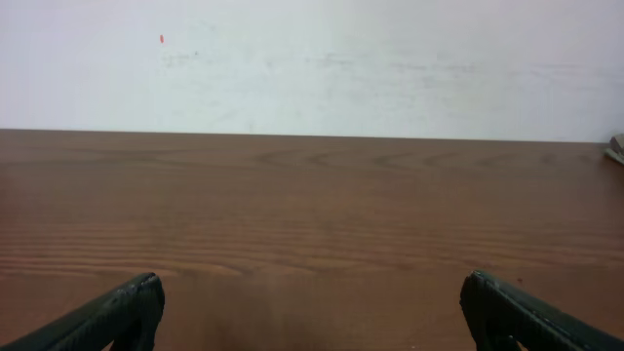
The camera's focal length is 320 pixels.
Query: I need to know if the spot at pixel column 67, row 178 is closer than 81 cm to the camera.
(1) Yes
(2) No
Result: 1
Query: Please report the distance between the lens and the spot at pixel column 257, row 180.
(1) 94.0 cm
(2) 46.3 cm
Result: 2
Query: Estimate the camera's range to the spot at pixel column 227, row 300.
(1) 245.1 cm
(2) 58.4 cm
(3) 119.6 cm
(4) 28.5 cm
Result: 4
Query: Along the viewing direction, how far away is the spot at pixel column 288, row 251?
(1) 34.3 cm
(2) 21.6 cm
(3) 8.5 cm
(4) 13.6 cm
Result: 1
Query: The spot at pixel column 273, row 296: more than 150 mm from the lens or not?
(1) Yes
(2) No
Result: 1
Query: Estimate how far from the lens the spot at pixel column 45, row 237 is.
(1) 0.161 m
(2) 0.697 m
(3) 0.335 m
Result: 3
